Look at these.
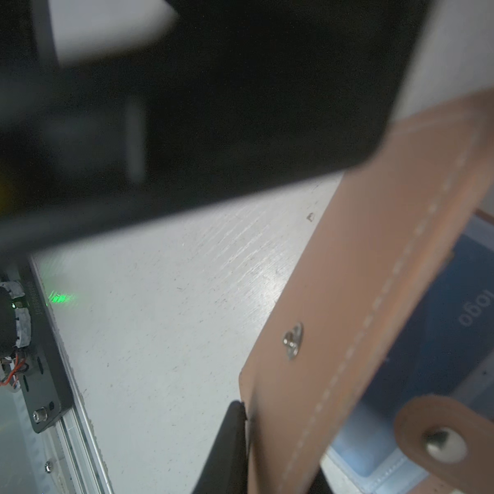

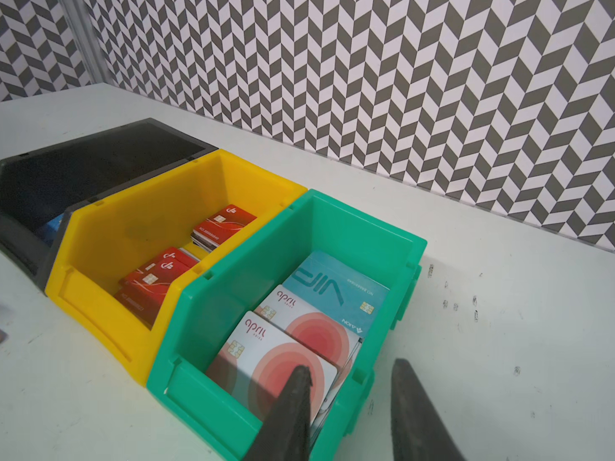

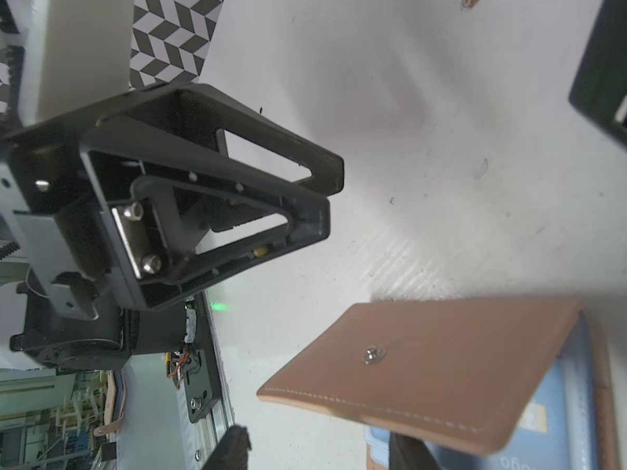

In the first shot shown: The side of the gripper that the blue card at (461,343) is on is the right.
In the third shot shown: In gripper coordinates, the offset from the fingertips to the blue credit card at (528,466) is 8.5 cm to the right, 3.3 cm down and 1.5 cm forward.
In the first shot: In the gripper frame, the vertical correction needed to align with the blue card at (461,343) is 2.2 cm up.
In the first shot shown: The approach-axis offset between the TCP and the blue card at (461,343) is 0.9 cm.
